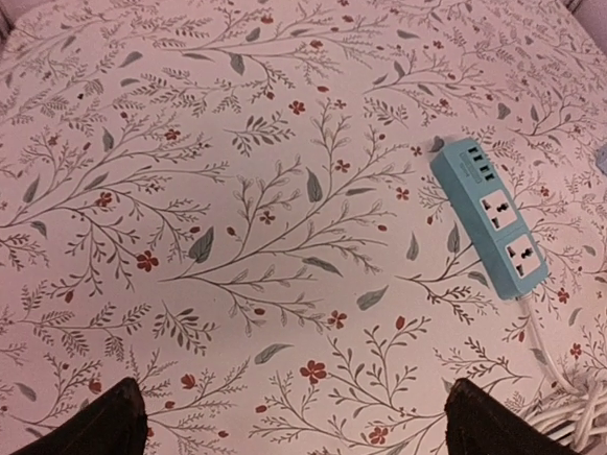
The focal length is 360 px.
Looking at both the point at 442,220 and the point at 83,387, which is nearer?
the point at 83,387

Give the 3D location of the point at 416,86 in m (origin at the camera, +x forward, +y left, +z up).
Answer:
(0.380, -0.132, 0.165)

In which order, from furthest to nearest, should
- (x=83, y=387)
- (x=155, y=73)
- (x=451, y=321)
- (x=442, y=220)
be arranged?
(x=155, y=73) → (x=442, y=220) → (x=451, y=321) → (x=83, y=387)

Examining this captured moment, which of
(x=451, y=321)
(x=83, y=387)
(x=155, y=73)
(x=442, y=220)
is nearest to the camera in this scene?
(x=83, y=387)

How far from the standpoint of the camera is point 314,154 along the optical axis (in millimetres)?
330

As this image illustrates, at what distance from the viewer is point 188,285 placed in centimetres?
27.6

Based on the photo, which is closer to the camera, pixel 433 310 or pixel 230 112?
pixel 433 310

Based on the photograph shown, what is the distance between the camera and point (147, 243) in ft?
0.930

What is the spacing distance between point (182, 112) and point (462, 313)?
0.330 metres

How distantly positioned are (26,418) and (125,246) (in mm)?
188

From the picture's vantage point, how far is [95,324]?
0.255 metres

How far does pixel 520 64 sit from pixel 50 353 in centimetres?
67.9

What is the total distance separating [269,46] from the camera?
376 mm

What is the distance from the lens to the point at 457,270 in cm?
30.7

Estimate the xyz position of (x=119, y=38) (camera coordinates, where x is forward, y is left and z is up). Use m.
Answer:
(0.364, 0.231, 0.239)

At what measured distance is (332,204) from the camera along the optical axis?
0.315 m

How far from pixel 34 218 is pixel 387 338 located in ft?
1.124

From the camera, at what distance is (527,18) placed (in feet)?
1.621

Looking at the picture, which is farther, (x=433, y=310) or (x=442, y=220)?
(x=442, y=220)

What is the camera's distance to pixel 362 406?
0.258 m

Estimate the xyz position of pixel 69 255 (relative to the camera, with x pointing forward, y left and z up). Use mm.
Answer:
(270, 208, -26)

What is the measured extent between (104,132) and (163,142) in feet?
0.228

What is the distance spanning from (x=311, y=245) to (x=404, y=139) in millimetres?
153
